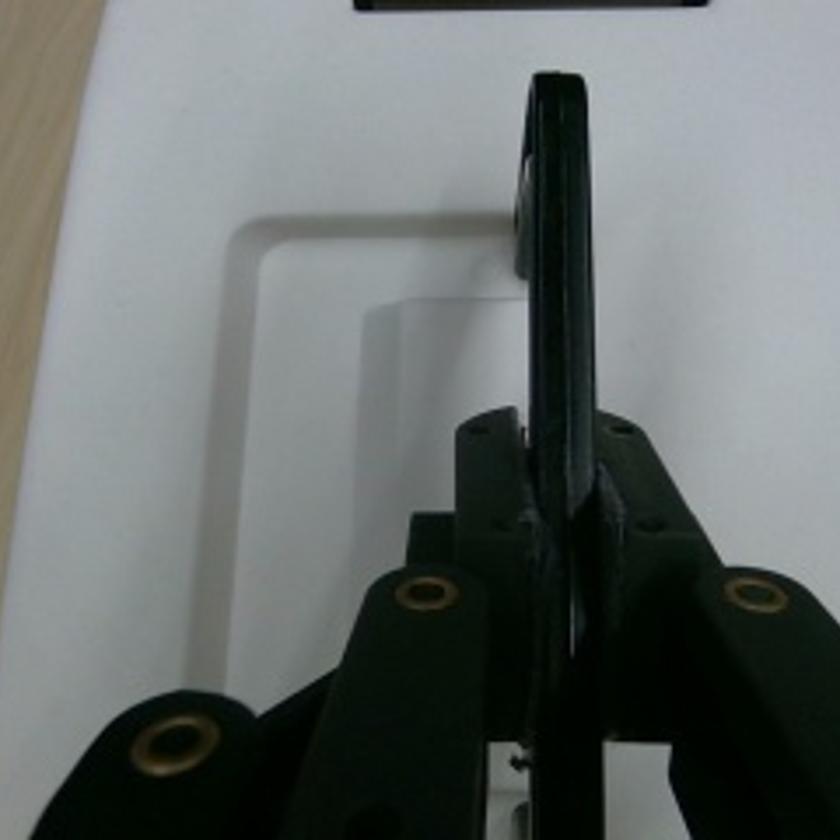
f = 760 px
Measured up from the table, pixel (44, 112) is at 0.0 cm.
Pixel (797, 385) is 17.6 cm above the table.
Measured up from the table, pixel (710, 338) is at 17.8 cm.
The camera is 34.0 cm above the table.
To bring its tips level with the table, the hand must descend 22.7 cm.
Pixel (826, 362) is 17.6 cm above the table.
